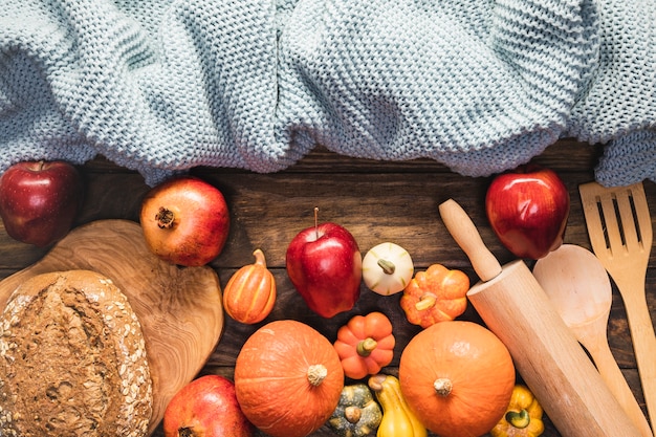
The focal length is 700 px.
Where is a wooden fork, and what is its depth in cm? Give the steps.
Pixel: (627, 264)
Endpoints: (610, 189), (654, 425)
Apparent size = sqrt((654 - 610)**2 + (425 - 189)**2) = 240 px
Actual size ~ 22.1 cm
Distance = focal length * actual size / apparent size = 700 * 22.1 / 240 = 64.5 cm
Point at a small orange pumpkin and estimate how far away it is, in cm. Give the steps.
Pixel: (250, 291)
Endpoints: (241, 322), (263, 253)
Apparent size = sqrt((263 - 241)**2 + (322 - 253)**2) = 72 px
Actual size ~ 6.4 cm
Distance = focal length * actual size / apparent size = 700 * 6.4 / 72 = 62.2 cm
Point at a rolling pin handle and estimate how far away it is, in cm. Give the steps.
Pixel: (469, 240)
Endpoints: (444, 201), (494, 277)
Apparent size = sqrt((494 - 444)**2 + (277 - 201)**2) = 91 px
Actual size ~ 8.0 cm
Distance = focal length * actual size / apparent size = 700 * 8.0 / 91 = 61.5 cm
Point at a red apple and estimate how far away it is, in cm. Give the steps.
Pixel: (326, 268)
Endpoints: (315, 224), (336, 313)
Apparent size = sqrt((336 - 315)**2 + (313 - 224)**2) = 91 px
Actual size ~ 7.9 cm
Distance = focal length * actual size / apparent size = 700 * 7.9 / 91 = 60.8 cm
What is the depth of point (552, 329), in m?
0.612
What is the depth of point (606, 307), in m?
0.641
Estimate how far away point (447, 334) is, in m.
0.607
